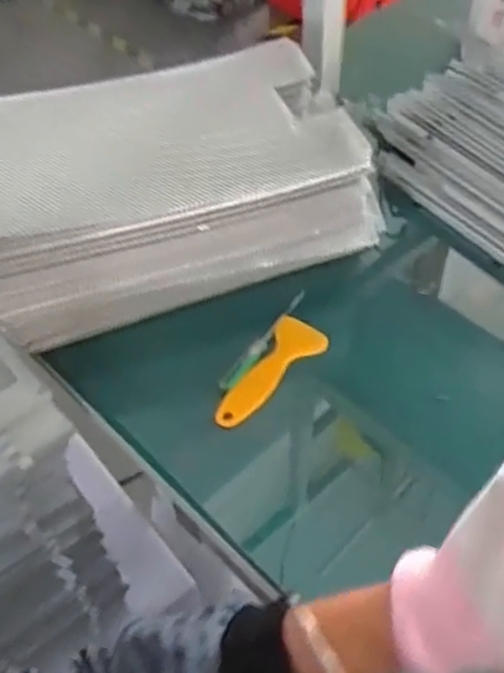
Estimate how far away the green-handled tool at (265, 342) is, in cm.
64.3
